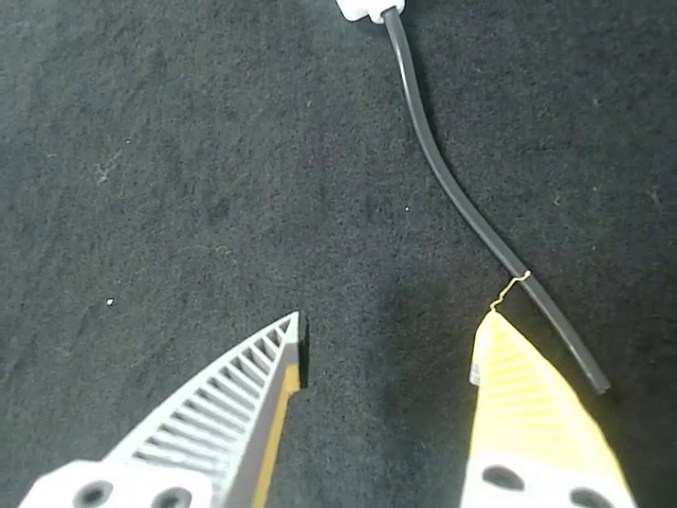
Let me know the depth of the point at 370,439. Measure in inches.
5.8 inches
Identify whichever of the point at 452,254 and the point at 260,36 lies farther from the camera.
the point at 260,36
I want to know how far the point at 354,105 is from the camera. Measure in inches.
6.7 inches
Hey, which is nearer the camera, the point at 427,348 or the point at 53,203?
the point at 427,348
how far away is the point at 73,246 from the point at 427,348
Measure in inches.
5.8 inches
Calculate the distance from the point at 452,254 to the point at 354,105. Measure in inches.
2.5 inches
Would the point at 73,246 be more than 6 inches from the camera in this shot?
yes
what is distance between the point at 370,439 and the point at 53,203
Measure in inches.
6.4 inches
